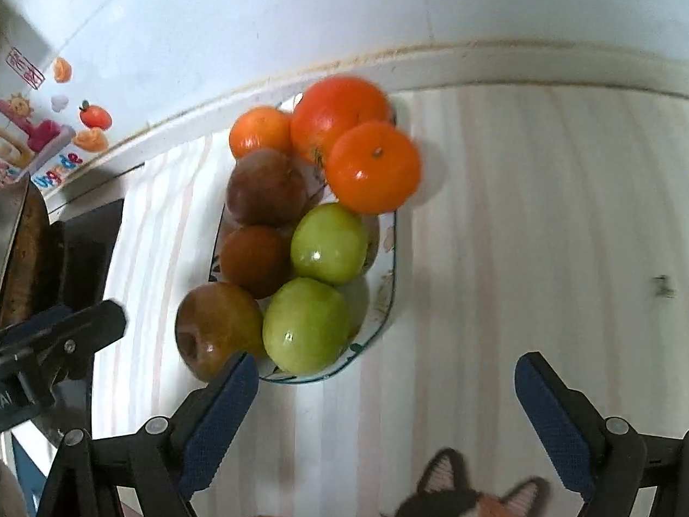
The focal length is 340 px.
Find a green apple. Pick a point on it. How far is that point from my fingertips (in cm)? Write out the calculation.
Where the fingertips would meet: pixel (388, 354), depth ≈ 12.9 cm
Green apple: pixel (307, 325), depth ≈ 18.8 cm
Ahead = object depth - fingertip depth = 18.8 - 12.9 = 5.9 cm
Right of the fingertips ≈ -4.6 cm
Down from the fingertips ≈ 0.0 cm
Distance = √(ahead² + right² + down²) = √(5.9² + (-4.6)² + 0.0²) = 7.5 cm
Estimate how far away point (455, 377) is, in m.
0.216
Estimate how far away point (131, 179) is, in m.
0.388
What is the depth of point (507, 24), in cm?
23.8
